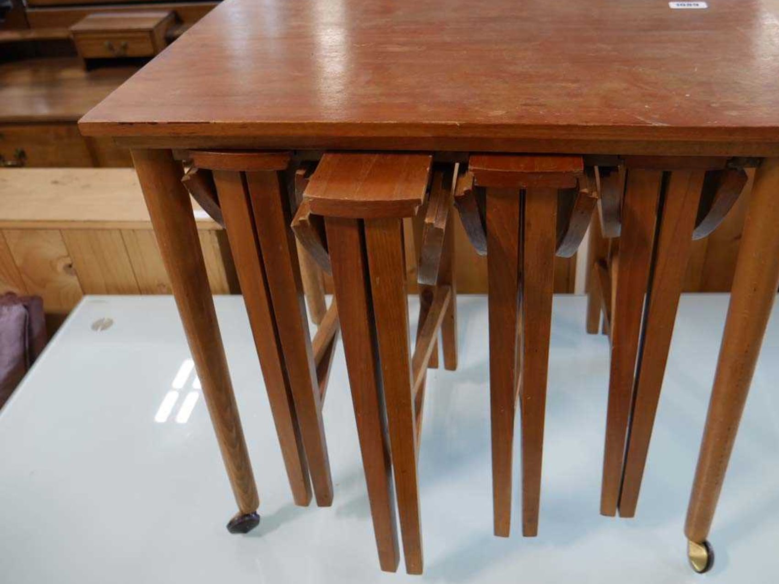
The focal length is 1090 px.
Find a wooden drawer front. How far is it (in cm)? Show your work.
Position in the image: (115, 45)
Endpoints: (77, 45), (155, 45)
Size in the image = 155 - 77 = 78 px
Actual size ≈ 15.6 cm
Distance = focal length · actual size / size in the image = 1090 · 15.6 / 78 = 218.0 cm
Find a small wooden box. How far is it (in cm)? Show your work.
Position in the image: (121, 34)
Endpoints: (73, 40), (167, 29)
Size in the image = √((167 - 73)² + (40 - 29)²) = 95 px
Actual size ≈ 18.8 cm
Distance = focal length · actual size / size in the image = 1090 · 18.8 / 95 = 215.7 cm
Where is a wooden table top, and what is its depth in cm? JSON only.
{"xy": [486, 69], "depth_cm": 105.4}
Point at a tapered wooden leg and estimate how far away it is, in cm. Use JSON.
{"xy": [745, 324], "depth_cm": 103.9}
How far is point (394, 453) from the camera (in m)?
1.12
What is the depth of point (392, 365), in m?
1.05
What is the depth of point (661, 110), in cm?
94.8
